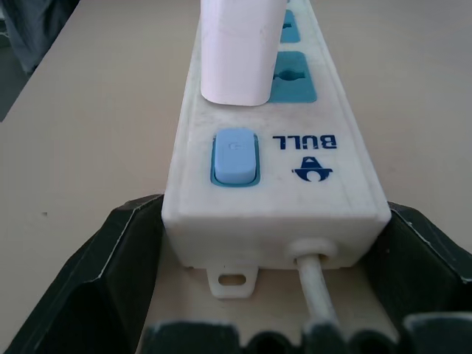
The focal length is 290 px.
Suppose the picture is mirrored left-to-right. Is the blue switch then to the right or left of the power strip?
Right.

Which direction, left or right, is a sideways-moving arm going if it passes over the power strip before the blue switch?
Left.

